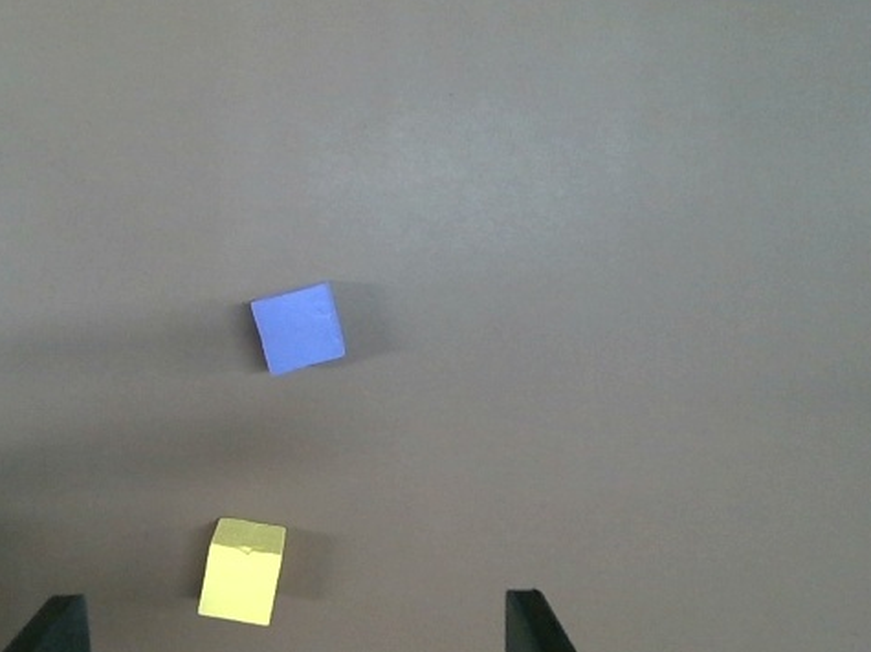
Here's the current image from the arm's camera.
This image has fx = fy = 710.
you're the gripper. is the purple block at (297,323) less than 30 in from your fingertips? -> yes
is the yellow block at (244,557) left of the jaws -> yes
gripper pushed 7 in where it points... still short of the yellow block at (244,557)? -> yes
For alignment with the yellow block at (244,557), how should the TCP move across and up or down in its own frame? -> 2.6 in left, 6.1 in down
